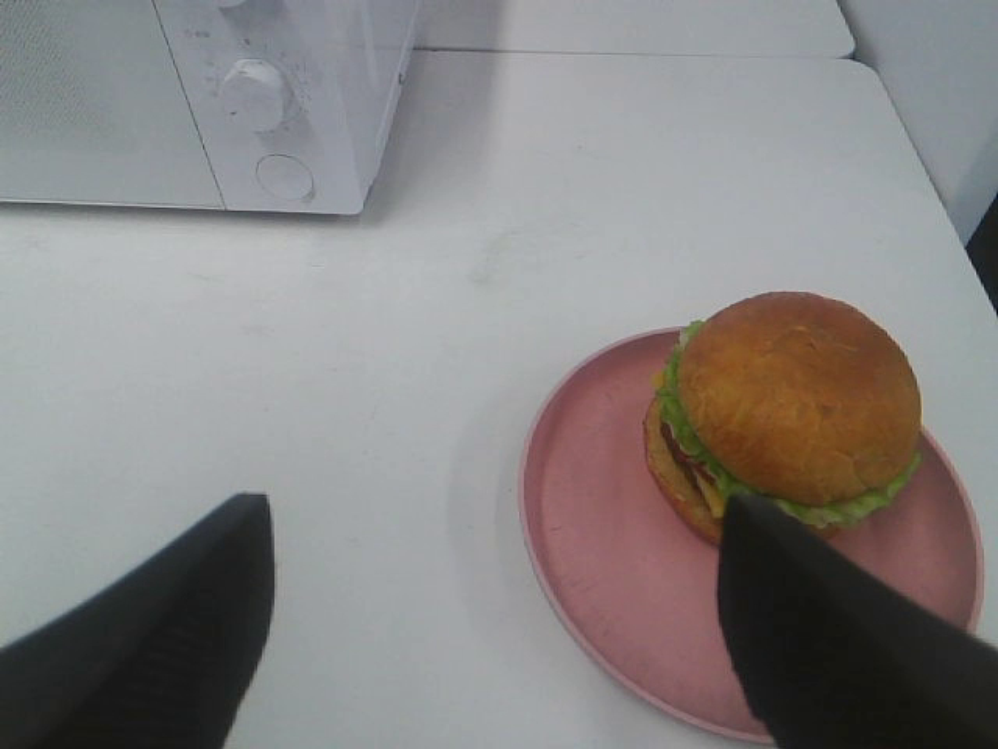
Relative to the gripper, the burger seen at [792, 409] is on the right.
The distance from the camera to the burger seen at [792, 409] is 0.306m.
The round pink plate seen at [626, 546] is located 0.263m from the end effector's fingertips.
